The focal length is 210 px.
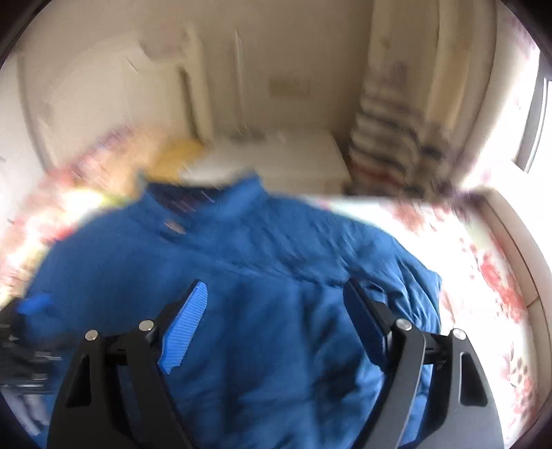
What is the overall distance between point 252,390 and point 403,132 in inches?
26.75

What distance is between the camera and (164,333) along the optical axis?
65mm

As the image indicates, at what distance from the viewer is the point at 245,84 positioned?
74.1 centimetres

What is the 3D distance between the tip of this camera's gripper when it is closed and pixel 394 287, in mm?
95

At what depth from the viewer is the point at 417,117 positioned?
0.430m

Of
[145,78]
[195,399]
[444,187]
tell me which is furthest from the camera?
[145,78]

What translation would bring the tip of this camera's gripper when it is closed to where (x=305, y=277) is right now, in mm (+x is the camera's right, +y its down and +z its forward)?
(24, 5, 43)

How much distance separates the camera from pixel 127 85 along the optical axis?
2.216 ft

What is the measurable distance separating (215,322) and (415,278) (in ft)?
0.568

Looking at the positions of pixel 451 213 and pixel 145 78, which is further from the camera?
pixel 145 78

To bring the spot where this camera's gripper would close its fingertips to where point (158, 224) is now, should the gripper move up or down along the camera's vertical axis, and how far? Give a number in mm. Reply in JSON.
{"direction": "up", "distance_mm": 40}

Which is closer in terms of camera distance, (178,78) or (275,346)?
(275,346)

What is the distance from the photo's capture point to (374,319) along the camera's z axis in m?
0.073

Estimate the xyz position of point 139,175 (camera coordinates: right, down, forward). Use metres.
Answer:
(-0.529, -0.204, 0.693)

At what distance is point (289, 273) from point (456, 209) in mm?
313

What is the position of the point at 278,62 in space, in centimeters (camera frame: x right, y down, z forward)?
(1.1, -66.4, 67.1)

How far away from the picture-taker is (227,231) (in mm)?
218

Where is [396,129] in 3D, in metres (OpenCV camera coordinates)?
(0.362, -0.292, 0.512)

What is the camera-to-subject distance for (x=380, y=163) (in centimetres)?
59.8

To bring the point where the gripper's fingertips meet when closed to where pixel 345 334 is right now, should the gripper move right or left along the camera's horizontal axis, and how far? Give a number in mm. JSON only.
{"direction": "right", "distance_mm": 50}

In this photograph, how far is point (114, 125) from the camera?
32.16 inches

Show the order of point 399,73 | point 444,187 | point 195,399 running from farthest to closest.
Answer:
point 399,73 > point 444,187 > point 195,399

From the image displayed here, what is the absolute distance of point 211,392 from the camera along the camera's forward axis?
10.9 centimetres

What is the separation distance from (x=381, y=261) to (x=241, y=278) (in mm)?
125

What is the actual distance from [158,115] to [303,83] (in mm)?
684

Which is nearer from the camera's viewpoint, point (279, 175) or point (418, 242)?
point (418, 242)

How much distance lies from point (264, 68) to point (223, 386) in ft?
3.121
